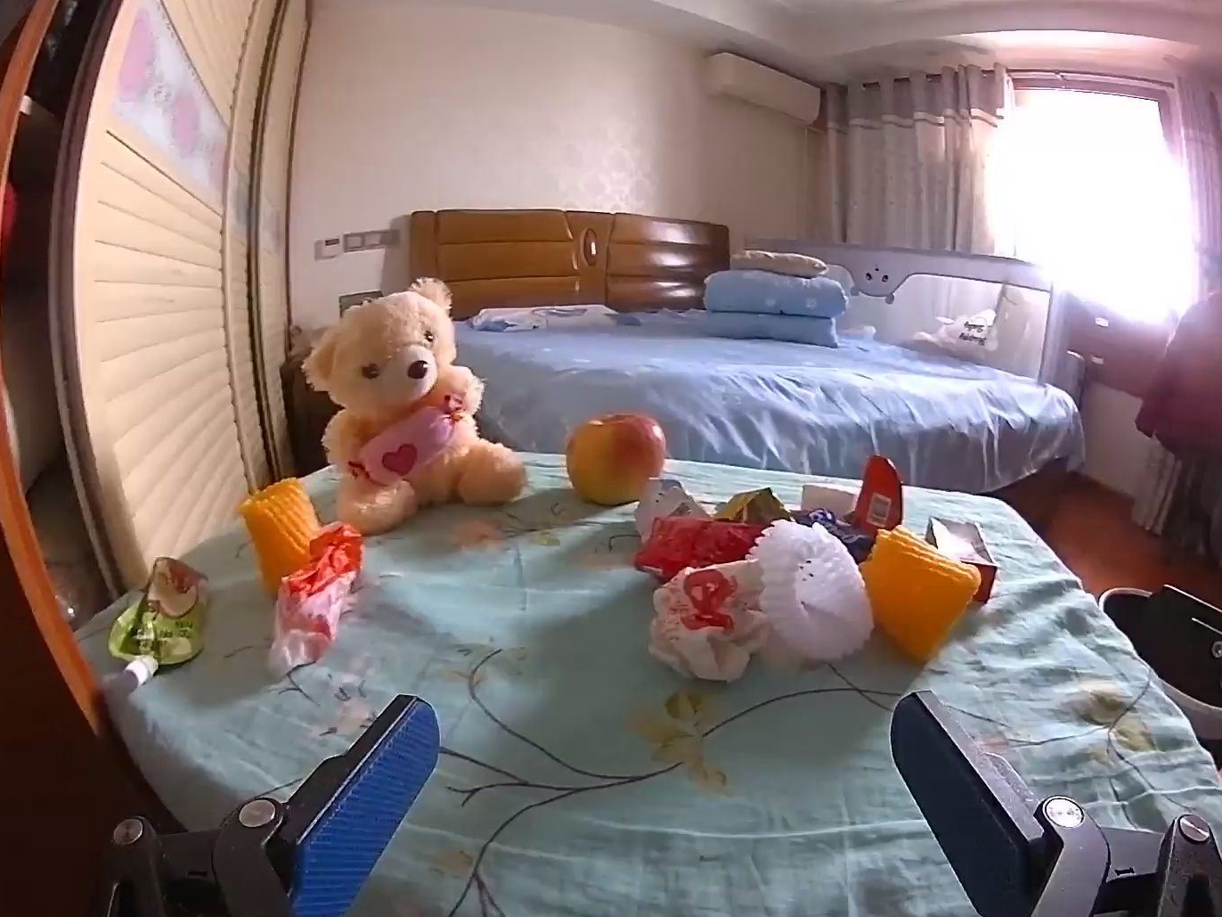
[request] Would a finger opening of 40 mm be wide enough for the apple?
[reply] no
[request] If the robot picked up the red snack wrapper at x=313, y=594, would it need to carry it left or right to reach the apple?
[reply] right
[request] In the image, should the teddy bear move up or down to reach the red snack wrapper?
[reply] down
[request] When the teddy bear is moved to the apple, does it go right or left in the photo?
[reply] right
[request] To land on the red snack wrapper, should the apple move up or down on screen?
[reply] down
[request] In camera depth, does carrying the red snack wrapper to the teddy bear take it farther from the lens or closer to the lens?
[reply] farther
